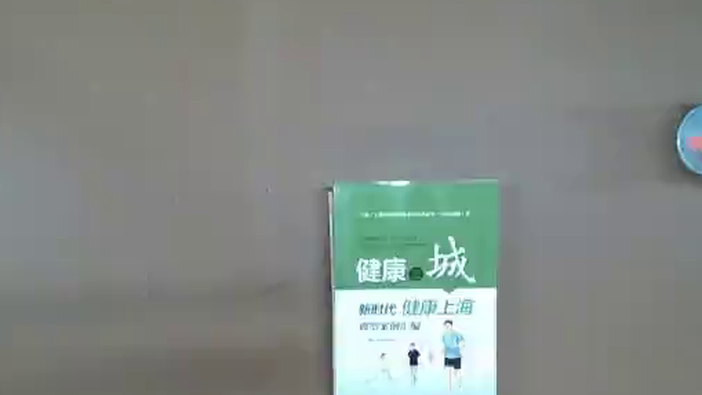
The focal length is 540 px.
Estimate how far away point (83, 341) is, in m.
0.603
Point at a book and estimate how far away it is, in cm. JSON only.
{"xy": [415, 245], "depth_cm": 56.3}
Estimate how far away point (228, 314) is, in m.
0.605
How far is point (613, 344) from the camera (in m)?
0.617
